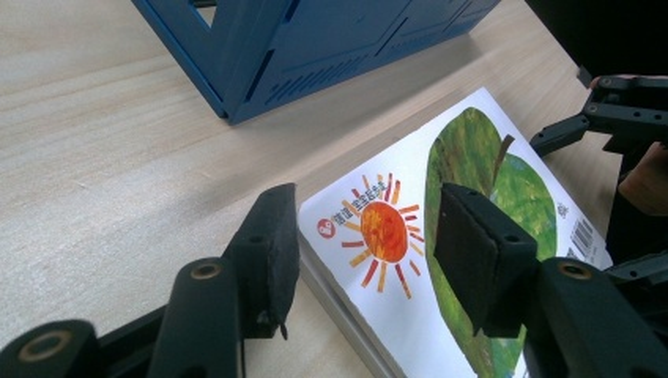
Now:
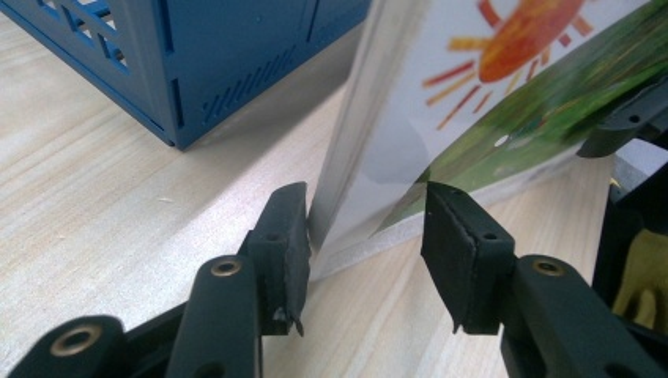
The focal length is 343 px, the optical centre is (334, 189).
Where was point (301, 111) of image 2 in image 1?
[352, 121]
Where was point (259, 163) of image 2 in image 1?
[305, 161]
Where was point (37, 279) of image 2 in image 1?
[43, 227]
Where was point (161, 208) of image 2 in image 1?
[199, 182]
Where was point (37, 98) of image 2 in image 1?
[86, 20]
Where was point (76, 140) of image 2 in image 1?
[120, 80]
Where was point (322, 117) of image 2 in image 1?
[370, 133]
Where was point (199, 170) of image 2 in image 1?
[245, 152]
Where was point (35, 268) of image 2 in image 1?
[44, 213]
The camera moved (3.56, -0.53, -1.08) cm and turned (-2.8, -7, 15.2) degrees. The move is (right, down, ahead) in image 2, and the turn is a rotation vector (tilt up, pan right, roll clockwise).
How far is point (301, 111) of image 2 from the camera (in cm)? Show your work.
In image 1: (352, 121)
Lens distortion: small
Corrected for the turn = (352, 121) rotated by (2.8, 7, -15.2) degrees = (373, 95)
Disparity in x = 373 - 301 = 72 px
Pixels from centre = 373 - 334 = 39 px
Depth = (focal length * move right - pixels from centre * move ahead) / disparity = (343 * 3.56 - 39 * (-1.08)) / 72 = (1221.08 - (-42.12)) / 72 = 1263.2 / 72 = 17.5 cm
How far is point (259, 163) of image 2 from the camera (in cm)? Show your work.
In image 1: (305, 161)
Lens distortion: small
Corrected for the turn = (305, 161) rotated by (2.8, 7, -15.2) degrees = (338, 147)
Disparity in x = 338 - 259 = 79 px
Pixels from centre = 338 - 334 = 4 px
Depth = (focal length * move right - pixels from centre * move ahead) / disparity = (343 * 3.56 - 4 * (-1.08)) / 79 = (1221.08 - (-4.32)) / 79 = 1225.4 / 79 = 15.5 cm
